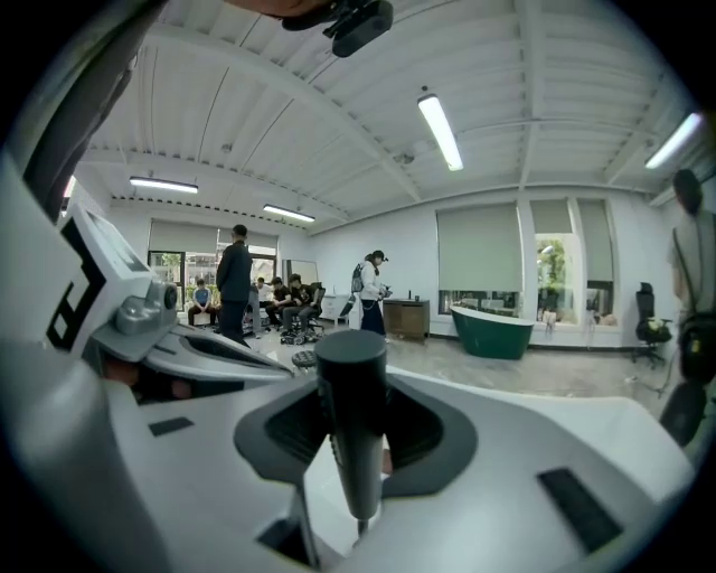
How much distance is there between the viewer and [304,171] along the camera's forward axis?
7.948 ft

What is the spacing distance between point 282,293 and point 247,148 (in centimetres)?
305.7

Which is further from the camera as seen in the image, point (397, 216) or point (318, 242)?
point (318, 242)

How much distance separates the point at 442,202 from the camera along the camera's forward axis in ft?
10.01

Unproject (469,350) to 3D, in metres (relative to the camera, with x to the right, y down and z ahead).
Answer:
(1.716, 0.982, 2.284)

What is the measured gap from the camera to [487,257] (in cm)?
268.4

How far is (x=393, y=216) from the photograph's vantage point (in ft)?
12.19

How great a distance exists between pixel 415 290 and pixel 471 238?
5.005ft

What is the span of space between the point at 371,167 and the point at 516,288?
3.26 metres

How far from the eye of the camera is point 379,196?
3.33 meters

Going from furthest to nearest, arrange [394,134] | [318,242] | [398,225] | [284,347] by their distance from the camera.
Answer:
[318,242] → [398,225] → [284,347] → [394,134]

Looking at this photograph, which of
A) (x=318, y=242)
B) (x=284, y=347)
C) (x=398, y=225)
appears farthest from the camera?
(x=318, y=242)

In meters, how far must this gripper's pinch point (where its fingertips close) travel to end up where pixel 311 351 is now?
2.02

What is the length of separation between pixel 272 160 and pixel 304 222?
2.71 meters

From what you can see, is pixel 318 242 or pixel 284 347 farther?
pixel 318 242

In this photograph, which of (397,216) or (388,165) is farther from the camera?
(397,216)

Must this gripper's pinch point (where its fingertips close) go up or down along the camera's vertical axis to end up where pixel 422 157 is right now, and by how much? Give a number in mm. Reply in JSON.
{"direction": "up", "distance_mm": 2009}

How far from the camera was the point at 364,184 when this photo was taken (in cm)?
287.9

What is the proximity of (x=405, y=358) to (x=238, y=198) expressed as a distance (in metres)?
4.49

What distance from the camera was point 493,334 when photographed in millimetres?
1973

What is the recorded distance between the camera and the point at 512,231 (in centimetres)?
235.2

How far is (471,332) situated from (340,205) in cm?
370.5

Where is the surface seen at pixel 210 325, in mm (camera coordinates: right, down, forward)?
(-3404, 849, 3093)

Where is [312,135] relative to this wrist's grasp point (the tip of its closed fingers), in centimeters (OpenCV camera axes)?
(-58.9, -199.4, 157.7)

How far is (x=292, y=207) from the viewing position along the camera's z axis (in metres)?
3.70

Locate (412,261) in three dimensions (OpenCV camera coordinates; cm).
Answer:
(113.5, -57.6, 351.9)

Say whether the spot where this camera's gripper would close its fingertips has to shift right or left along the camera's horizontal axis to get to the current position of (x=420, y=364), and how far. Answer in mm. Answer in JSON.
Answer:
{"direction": "right", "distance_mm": 830}
